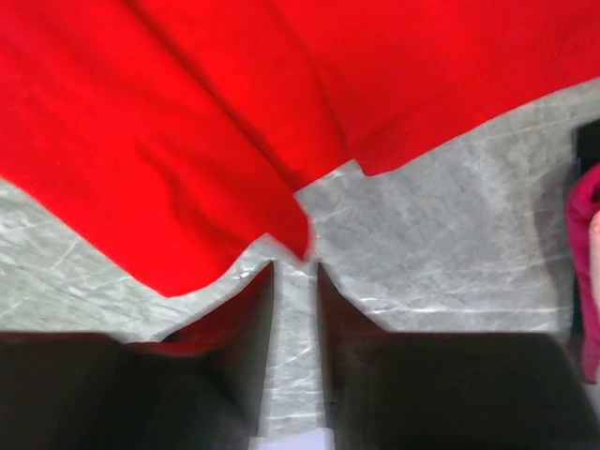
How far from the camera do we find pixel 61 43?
0.12 meters

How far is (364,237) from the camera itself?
0.649 ft

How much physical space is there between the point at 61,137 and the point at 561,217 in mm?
242

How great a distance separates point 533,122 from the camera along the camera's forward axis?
0.16 m

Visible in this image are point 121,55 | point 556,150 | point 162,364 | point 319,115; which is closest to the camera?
point 162,364

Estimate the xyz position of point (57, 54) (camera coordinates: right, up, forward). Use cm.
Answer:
(-8.4, 5.7, 12.3)

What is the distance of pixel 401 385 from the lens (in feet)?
0.10

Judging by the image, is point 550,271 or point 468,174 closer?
point 468,174

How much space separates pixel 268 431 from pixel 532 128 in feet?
1.26

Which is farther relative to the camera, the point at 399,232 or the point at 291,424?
the point at 291,424

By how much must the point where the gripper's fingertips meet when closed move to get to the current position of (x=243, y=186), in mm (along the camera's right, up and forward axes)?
(-21, 34, 2)

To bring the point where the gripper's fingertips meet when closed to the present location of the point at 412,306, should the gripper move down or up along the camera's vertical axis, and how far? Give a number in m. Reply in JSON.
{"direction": "down", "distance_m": 0.037}

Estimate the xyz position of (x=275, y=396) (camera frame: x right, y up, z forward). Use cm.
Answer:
(-2.9, -15.6, 33.2)

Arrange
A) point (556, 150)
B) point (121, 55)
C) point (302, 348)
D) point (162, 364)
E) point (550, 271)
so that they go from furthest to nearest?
point (302, 348), point (550, 271), point (556, 150), point (121, 55), point (162, 364)

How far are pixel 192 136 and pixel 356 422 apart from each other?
13.0 centimetres

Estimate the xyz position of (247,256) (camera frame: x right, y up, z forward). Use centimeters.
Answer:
(-3.3, -1.8, 20.0)

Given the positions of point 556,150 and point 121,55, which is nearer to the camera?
point 121,55

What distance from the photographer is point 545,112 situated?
0.15 m

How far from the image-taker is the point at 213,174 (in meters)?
0.15

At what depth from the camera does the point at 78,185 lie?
15.7 centimetres

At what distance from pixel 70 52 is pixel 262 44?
0.211ft

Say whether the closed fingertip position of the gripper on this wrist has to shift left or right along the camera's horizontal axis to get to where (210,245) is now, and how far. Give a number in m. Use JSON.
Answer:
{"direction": "left", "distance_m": 0.039}

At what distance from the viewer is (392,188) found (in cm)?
17.6

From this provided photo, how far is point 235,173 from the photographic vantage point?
0.490 feet

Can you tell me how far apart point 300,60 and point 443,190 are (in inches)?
3.71

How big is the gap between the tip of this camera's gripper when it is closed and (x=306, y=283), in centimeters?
7.4
